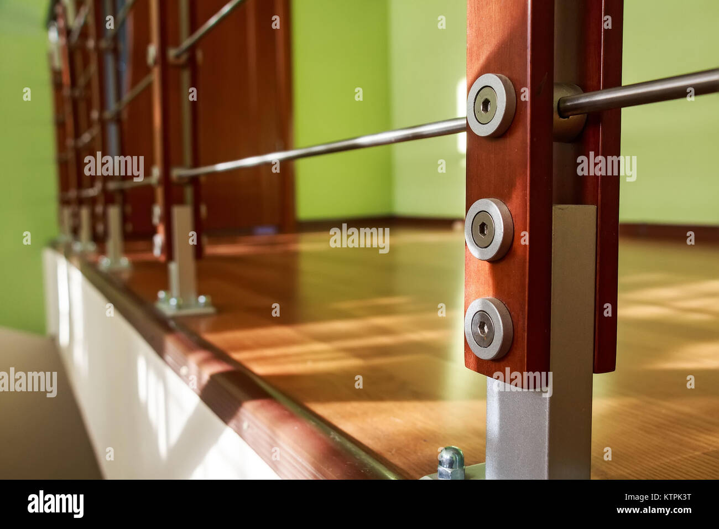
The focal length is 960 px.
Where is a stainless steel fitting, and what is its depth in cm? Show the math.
Pixel: (490, 105)
Endpoints: (485, 135), (496, 73)
Apparent size = sqrt((496 - 485)^2 + (135 - 73)^2) = 63 px
Actual size: about 3.0 cm
Distance from the camera = focal length * actual size / apparent size = 960 * 3.0 / 63 = 45.7 cm
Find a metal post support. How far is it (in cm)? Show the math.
Pixel: (568, 405)
Endpoints: (531, 476), (587, 206)
Apparent size = sqrt((587 - 531)^2 + (476 - 206)^2) = 276 px
Actual size: about 13.3 cm
Distance from the camera = focal length * actual size / apparent size = 960 * 13.3 / 276 = 46.3 cm
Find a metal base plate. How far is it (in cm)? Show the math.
Pixel: (468, 473)
Endpoints: (420, 478), (484, 470)
Apparent size = sqrt((484 - 420)^2 + (478 - 470)^2) = 64 px
Actual size: about 3.6 cm
Distance from the camera = focal length * actual size / apparent size = 960 * 3.6 / 64 = 54.0 cm
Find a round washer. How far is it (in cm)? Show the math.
Pixel: (499, 229)
Endpoints: (490, 198), (490, 260)
Apparent size = 260 - 198 = 62 px
Actual size: about 2.9 cm
Distance from the camera = focal length * actual size / apparent size = 960 * 2.9 / 62 = 44.9 cm
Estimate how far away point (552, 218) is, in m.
0.448
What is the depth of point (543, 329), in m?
0.448
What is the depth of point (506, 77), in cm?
44.8
